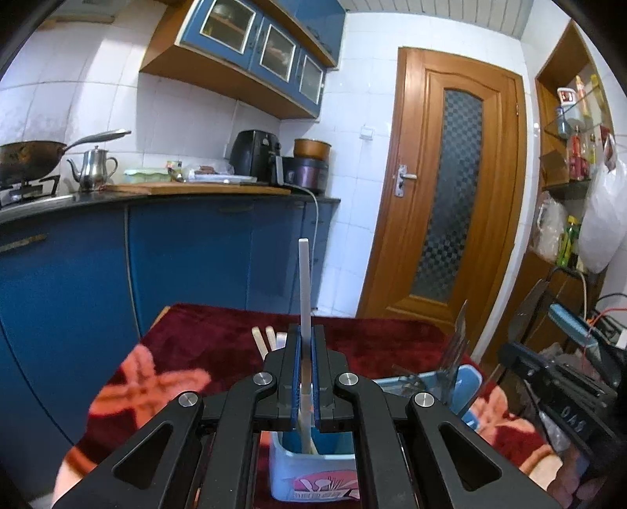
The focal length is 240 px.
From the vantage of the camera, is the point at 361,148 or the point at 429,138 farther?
the point at 361,148

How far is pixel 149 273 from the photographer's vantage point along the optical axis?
1.693ft

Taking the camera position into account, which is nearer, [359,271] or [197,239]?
[197,239]

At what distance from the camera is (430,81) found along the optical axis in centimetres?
95.5

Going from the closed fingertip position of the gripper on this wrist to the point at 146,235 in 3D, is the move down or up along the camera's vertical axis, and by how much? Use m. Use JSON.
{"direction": "up", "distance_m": 0.114}

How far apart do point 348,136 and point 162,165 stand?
1083 mm

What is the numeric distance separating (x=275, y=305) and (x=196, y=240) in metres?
0.613

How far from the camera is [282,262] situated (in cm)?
112.0

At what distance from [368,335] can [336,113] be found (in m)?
1.450

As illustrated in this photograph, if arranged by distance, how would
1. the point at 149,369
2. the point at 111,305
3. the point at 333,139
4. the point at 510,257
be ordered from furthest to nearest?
the point at 333,139 > the point at 510,257 > the point at 111,305 > the point at 149,369

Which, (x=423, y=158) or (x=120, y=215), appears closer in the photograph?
(x=120, y=215)

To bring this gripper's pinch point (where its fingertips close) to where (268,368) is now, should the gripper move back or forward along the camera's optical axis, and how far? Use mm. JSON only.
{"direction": "back", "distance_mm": 42}

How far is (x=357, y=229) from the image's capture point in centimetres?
146.9

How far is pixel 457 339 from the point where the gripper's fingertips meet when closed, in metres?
0.127

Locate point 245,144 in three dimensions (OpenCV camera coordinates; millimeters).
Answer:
(-297, -583, 1008)

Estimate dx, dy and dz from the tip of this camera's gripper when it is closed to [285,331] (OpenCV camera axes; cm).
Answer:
(-3.7, 7.1, 26.6)

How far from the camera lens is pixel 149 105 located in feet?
2.257

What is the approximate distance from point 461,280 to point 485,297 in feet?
0.657

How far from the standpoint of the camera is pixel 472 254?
115.6 centimetres

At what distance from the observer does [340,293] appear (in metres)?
1.621

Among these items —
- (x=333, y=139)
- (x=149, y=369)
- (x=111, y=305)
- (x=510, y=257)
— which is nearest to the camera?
(x=149, y=369)

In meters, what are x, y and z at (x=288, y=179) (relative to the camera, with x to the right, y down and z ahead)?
(-0.113, -0.495, 1.295)

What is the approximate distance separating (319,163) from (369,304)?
0.882 metres

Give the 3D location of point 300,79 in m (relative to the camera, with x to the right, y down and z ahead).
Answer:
(-0.045, -1.059, 1.058)

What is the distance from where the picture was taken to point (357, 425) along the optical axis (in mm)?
61

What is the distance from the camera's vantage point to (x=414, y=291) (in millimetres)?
1339

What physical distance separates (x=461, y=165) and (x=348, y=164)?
27.11 inches
